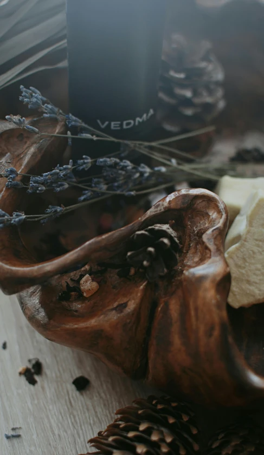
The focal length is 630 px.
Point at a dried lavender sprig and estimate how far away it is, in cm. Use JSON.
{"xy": [74, 121], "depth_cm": 45.6}
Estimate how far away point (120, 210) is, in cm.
52.4
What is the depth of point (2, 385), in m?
0.465
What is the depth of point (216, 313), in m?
0.382
